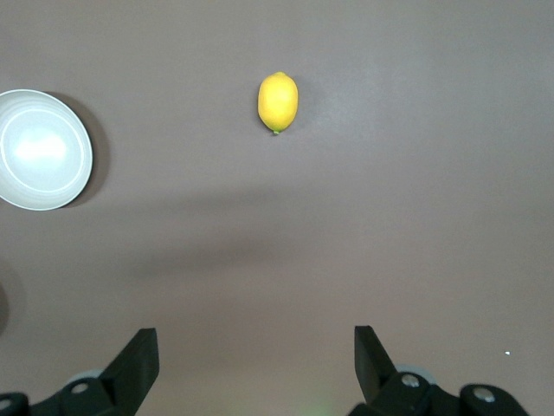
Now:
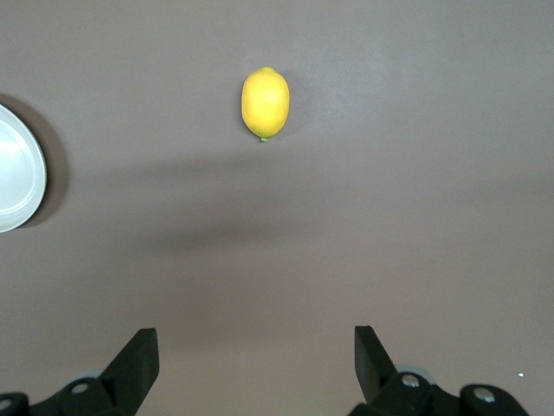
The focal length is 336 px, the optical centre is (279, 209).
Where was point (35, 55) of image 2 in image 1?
[90, 63]
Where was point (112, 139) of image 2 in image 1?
[148, 132]
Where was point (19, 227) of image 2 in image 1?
[64, 206]
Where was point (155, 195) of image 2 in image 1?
[182, 180]
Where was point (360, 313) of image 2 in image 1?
[359, 290]
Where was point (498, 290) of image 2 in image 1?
[483, 271]
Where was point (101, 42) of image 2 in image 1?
[144, 52]
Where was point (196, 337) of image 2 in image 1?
[212, 310]
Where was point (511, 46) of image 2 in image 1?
[484, 57]
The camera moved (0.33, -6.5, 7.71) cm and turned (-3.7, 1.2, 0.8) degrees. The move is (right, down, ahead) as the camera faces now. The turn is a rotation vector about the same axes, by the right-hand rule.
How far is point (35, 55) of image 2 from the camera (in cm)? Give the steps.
Same point in image 1: (90, 63)
Lens distortion: small
Without the rotation = (90, 63) rotated by (3.7, -1.2, -0.8) degrees = (72, 37)
Disparity in x = 72 − 35 = 37 px
Pixels from centre = 72 − 279 = -207 px
Depth = (focal length × move right − pixels from centre × move ahead) ÷ disparity = (336 × 0.33 − (-207) × 7.71) ÷ 37 = (110.88 − (-1595.97)) ÷ 37 = 1706.85 ÷ 37 = 46.1 cm
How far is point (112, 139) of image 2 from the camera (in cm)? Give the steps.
Same point in image 1: (148, 132)
Lens distortion: small
Without the rotation = (148, 132) rotated by (3.7, -1.2, -0.8) degrees = (136, 110)
Disparity in y = 110 − 139 = -29 px
Pixels from centre = 110 − 209 = -99 px
Depth = (focal length × move down − pixels from centre × move ahead) ÷ disparity = (336 × (-6.5) − (-99) × 7.71) ÷ (-29) = (-2184 − (-763.29)) ÷ (-29) = -1420.71 ÷ (-29) = 49.0 cm
